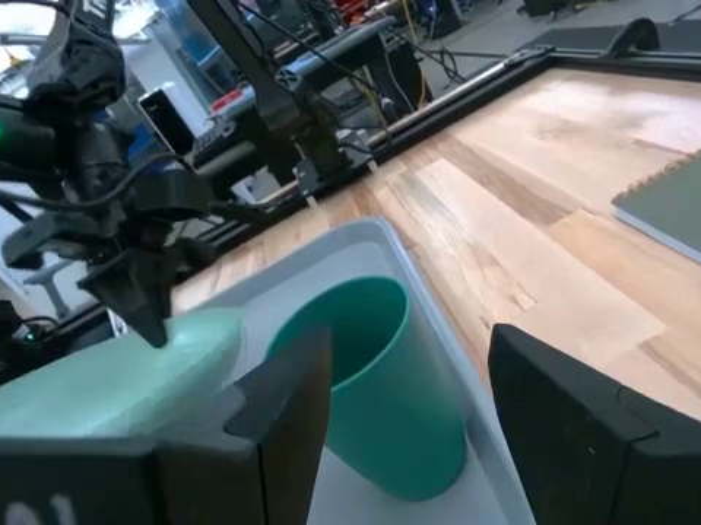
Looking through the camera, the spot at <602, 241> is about 34.1 cm away.
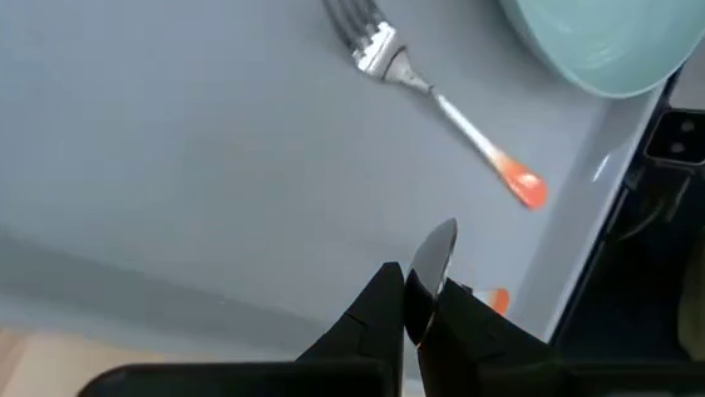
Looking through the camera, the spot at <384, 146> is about 21.2 cm away.
